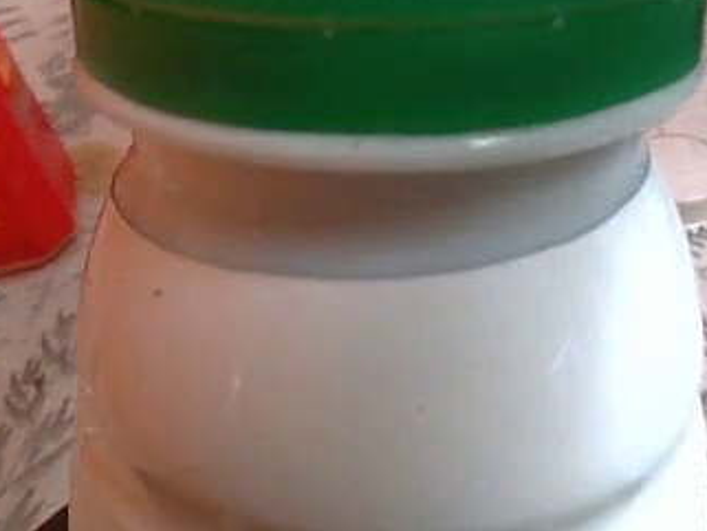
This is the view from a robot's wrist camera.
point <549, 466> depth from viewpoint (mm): 47
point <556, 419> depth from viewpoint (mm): 46
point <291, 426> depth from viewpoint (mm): 46
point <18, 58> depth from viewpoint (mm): 456
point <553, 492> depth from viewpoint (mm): 47
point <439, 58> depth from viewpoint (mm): 41
